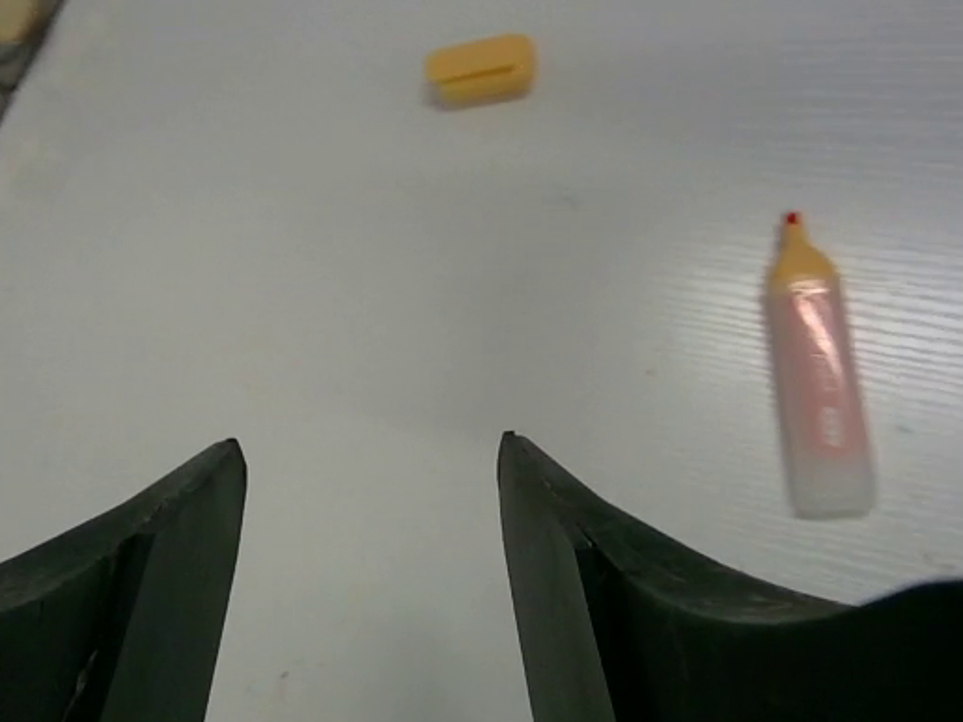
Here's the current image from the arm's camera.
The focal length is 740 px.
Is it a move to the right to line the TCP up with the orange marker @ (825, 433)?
yes
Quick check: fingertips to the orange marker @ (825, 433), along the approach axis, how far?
Estimated 57 mm.
